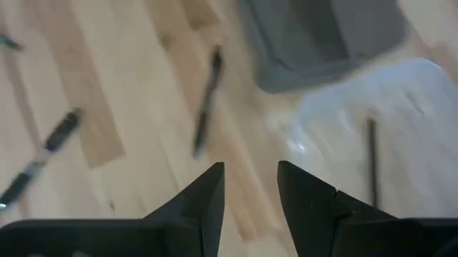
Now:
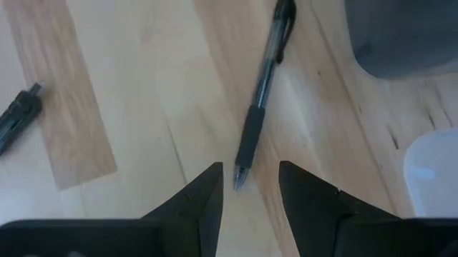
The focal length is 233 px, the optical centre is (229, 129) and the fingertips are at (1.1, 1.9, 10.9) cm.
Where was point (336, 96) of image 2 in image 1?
[248, 103]
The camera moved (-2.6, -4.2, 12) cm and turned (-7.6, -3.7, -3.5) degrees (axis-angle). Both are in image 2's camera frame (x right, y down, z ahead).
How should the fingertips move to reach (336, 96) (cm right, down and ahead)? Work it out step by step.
In image 1: (248, 103)
Lens distortion: small
Corrected for the turn = (248, 103) rotated by (7.6, 3.7, 3.5) degrees = (266, 72)
Parallax in x = 266 − 336 = -70 px
Pixels from centre = 266 − 229 = 37 px
Depth = (focal length × move right − pixels from centre × move ahead) / parallax = (233 × (-2.6) − 37 × 12) / (-70) = (-605.8 − 444) / (-70) = -1049.8 / (-70) = 15.0 cm
Right of the camera = (x − centre x) × depth / focal length = (336 − 229) × 15.0 / 233 = 6.9 cm
Down from the camera = (y − centre y) × depth / focal length = (96 − 129) × 15.0 / 233 = -2.1 cm
Offset = (right, down, depth) − fingertips = (6.9, -2.1, 15.0) − (1.1, 1.9, 10.9) = (5.8, -4.0, 4.1) cm
Would closing now pinch that exact spot? no
